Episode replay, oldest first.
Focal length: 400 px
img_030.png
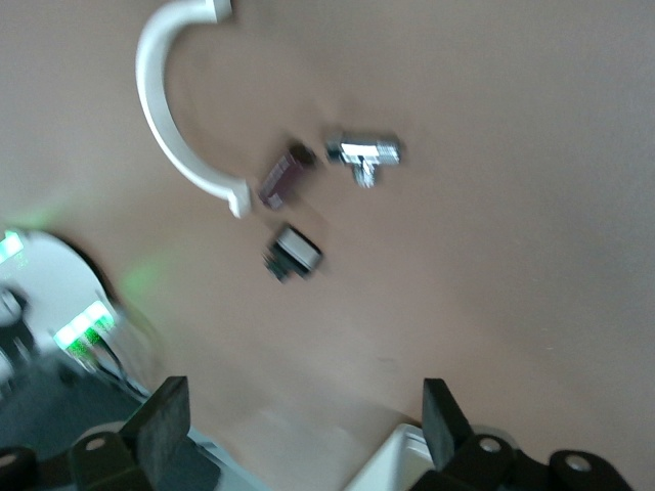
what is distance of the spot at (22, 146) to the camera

I'd estimate 18.8 inches.

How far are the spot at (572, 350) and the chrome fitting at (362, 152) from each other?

It comes to 10.9 inches.

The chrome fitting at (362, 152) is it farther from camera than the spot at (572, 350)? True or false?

false

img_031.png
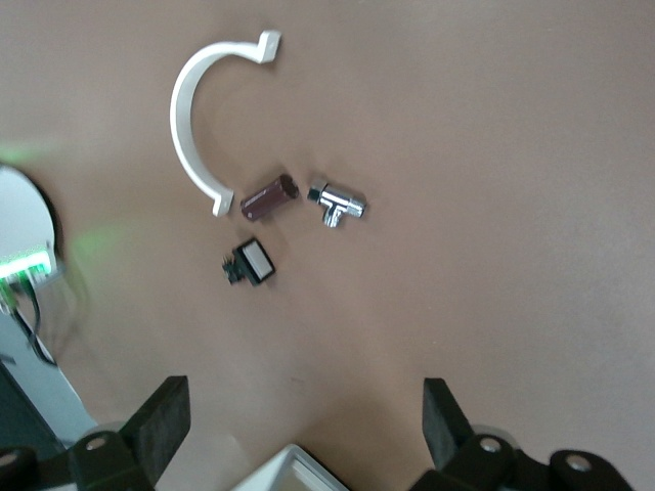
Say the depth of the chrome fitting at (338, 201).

The camera is 15.6 inches from the chrome fitting at (338, 201).

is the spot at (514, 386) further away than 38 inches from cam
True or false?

false

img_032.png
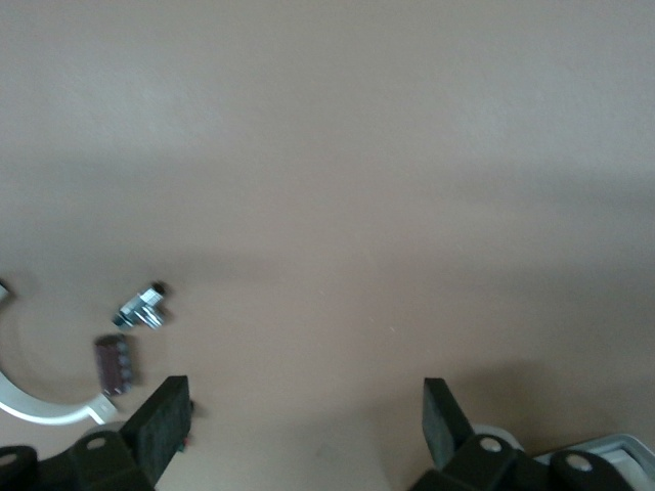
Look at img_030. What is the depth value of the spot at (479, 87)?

10.9 inches, roughly.

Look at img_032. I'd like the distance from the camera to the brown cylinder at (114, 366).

Around 16.4 inches.

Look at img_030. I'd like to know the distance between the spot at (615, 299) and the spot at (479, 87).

Just about 8.4 inches.

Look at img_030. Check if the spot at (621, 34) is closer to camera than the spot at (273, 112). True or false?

true

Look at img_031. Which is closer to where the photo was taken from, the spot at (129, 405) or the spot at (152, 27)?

The spot at (152, 27) is the nearer one.

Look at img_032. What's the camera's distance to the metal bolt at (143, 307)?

Roughly 15.9 inches.

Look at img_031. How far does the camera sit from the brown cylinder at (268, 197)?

The brown cylinder at (268, 197) sits about 16.4 inches away.

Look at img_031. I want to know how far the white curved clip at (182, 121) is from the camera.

About 17.2 inches from the camera.

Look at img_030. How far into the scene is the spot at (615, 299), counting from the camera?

13.0 inches or so.

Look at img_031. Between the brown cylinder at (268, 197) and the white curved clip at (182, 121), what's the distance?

Around 5.3 inches, point to point.

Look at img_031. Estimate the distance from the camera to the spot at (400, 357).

Roughly 18.0 inches.

